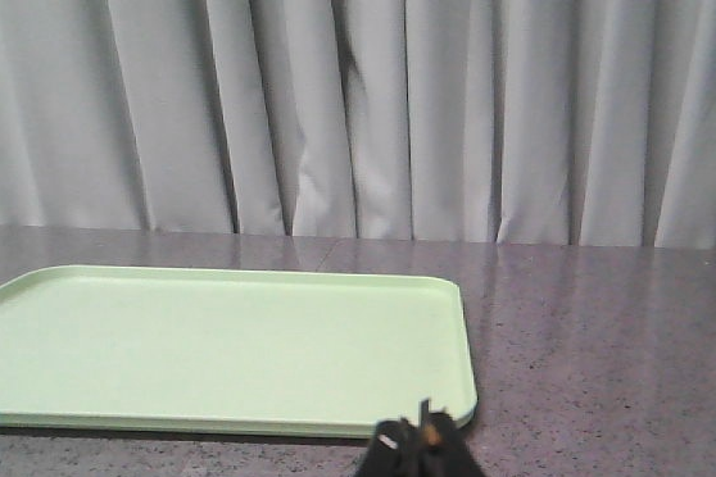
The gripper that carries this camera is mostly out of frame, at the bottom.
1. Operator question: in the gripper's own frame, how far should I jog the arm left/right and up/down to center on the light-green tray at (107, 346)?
20.5 cm to the left / 11.4 cm down
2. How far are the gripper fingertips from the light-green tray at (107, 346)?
approximately 37.3 cm
